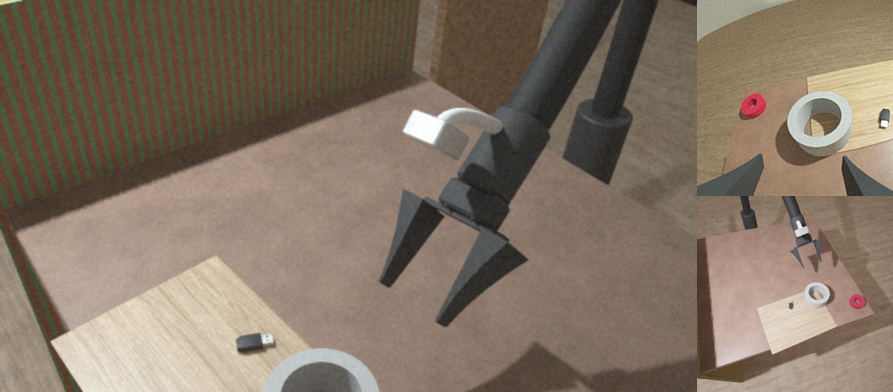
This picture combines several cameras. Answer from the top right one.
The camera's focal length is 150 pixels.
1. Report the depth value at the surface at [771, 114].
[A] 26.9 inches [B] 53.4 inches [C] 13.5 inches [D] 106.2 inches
[C]
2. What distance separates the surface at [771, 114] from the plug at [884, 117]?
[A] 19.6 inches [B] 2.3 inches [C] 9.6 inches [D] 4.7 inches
[C]
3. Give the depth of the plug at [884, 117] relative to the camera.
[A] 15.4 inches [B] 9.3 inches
[B]
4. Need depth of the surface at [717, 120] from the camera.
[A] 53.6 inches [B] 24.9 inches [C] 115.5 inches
[A]
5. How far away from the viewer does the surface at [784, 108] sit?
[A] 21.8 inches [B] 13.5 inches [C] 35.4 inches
[B]
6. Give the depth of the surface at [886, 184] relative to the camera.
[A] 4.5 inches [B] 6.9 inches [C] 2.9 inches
[B]
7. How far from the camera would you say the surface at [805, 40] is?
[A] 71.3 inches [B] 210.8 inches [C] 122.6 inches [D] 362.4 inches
[A]
